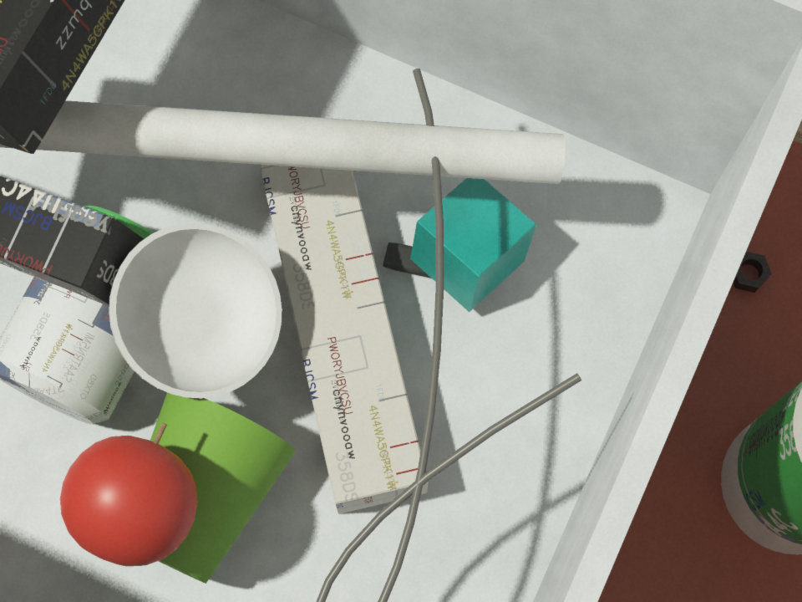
- For a two-finger grasp, how wide is the bowl at (195, 310)?
- I'd say 3.4in.
